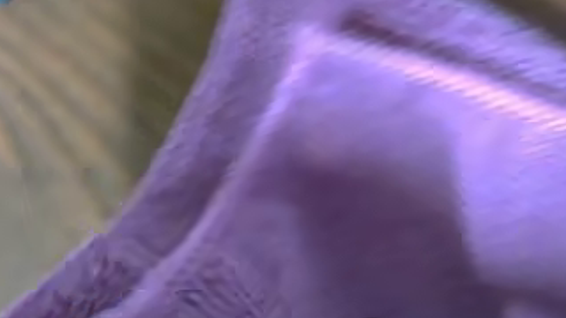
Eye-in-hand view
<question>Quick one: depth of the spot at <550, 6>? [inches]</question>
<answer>About 5.1 inches.</answer>
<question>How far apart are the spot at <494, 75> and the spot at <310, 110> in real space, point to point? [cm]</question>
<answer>Approximately 4.3 centimetres.</answer>
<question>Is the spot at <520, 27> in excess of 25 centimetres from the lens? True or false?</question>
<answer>false</answer>
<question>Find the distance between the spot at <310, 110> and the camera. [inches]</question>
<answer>It's roughly 5.3 inches from the lens.</answer>
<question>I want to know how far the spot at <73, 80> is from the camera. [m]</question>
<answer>I'd say 0.214 metres.</answer>
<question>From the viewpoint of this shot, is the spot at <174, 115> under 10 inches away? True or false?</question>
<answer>true</answer>
